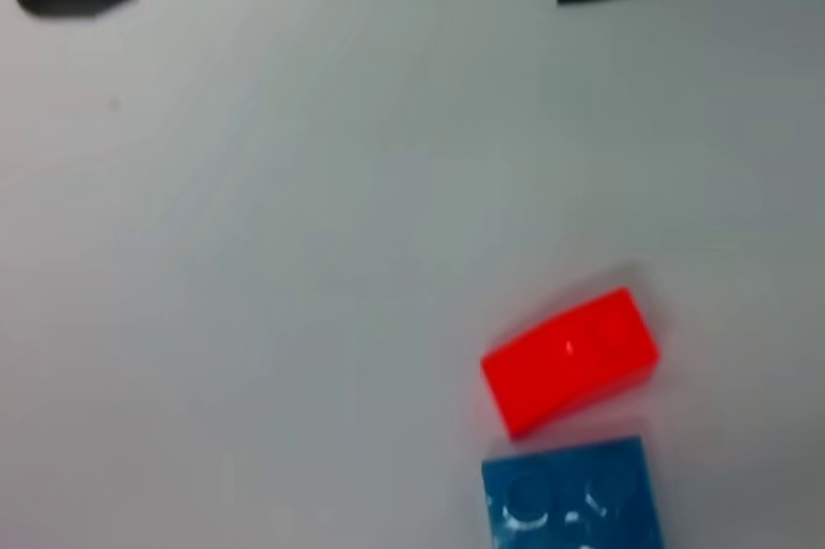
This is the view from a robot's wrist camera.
Quick question, how long is the red block seen at [597, 348]?
A) 3.2 centimetres B) 2.0 centimetres
A
the red block seen at [597, 348] how wide
(Unit: centimetres)
1.6 centimetres
Give the 3D distance separating the blue block seen at [578, 548] and the red block seen at [597, 348].
A) 0.8 centimetres B) 0.4 centimetres C) 3.6 centimetres D) 1.7 centimetres
C
What's the camera's distance to the red block seen at [597, 348]?
A) 162.4 centimetres B) 19.7 centimetres C) 80.4 centimetres D) 39.8 centimetres
B
